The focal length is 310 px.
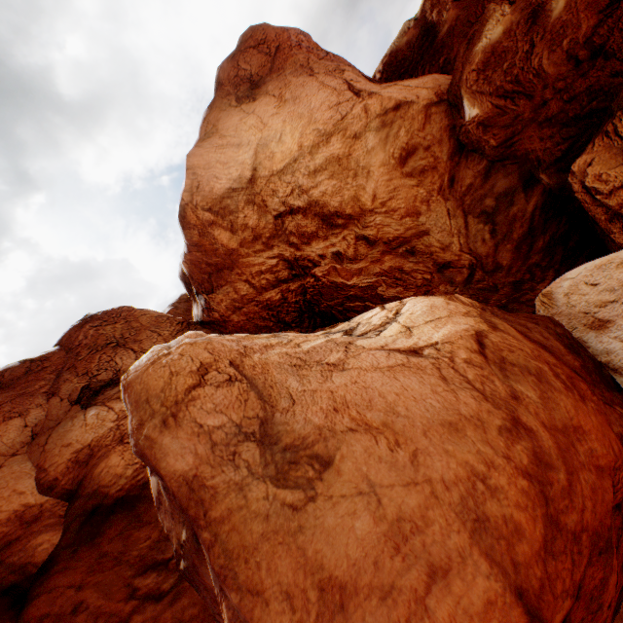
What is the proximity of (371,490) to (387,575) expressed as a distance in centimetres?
81

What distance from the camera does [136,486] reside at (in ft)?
41.1

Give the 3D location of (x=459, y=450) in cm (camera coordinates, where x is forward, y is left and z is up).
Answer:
(412, -197, -184)

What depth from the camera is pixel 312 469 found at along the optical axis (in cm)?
422

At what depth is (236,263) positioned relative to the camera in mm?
18859

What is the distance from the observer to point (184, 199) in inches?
658

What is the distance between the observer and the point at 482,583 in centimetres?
324

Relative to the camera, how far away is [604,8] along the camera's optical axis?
10539mm

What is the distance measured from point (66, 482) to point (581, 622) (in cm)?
1660

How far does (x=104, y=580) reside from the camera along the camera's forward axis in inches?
417

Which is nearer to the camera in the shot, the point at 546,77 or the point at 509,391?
the point at 509,391

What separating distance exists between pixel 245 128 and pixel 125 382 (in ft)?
49.7

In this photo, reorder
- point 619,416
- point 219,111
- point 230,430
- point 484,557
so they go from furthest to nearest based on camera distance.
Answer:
point 219,111
point 619,416
point 230,430
point 484,557

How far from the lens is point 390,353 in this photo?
594 centimetres

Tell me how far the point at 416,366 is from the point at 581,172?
12063mm

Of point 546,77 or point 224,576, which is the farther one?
point 546,77

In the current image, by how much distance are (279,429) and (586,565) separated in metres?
4.32

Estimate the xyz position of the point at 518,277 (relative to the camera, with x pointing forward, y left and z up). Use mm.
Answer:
(15930, -10578, 1717)

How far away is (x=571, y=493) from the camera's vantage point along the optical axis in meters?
4.02

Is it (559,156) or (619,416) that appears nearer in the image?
(619,416)

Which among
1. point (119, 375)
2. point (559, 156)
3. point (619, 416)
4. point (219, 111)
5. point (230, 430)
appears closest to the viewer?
point (230, 430)

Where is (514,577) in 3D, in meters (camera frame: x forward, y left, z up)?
(3.31, -2.16, -2.83)

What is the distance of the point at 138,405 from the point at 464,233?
15424mm
